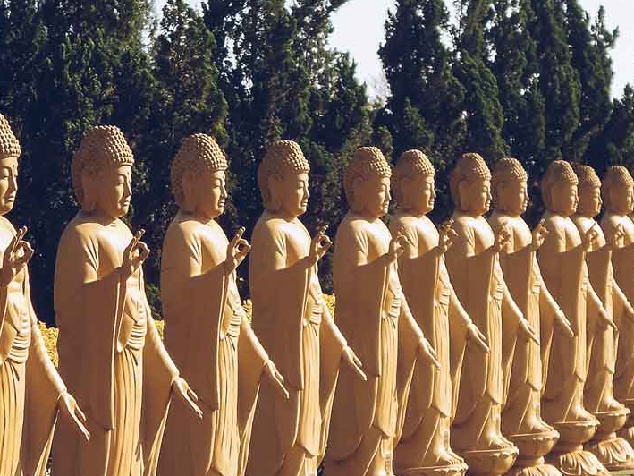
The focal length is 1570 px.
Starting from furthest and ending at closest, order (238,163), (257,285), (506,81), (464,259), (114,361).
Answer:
(506,81)
(238,163)
(464,259)
(257,285)
(114,361)

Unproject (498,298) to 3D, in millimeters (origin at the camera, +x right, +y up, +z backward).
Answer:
(1150, -382, -9923)

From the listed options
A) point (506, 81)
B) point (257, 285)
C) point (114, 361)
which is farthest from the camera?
point (506, 81)

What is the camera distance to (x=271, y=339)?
25.2ft

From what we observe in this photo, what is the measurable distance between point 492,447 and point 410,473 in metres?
0.92

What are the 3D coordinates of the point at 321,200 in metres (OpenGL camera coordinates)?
(0.04, 0.33, -13.89)

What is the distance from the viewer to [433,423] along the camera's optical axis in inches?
357

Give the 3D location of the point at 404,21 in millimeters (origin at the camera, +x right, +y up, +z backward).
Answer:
(922, 2272, -16550)

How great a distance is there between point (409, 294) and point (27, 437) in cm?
360

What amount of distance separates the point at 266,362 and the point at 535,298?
12.1ft

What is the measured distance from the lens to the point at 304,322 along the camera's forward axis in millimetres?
7657

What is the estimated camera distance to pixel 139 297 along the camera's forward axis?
651 cm

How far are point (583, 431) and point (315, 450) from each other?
3.81 m

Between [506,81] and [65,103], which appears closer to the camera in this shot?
[65,103]

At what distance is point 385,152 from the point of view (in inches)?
578

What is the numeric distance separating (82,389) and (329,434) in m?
2.53

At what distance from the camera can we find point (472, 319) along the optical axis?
9.79 metres

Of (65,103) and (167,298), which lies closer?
(167,298)

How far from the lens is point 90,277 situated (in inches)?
253

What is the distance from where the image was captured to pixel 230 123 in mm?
13673

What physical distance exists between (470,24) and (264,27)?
13.0 ft

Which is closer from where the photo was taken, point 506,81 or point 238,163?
point 238,163

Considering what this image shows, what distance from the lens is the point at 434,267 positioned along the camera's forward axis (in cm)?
912
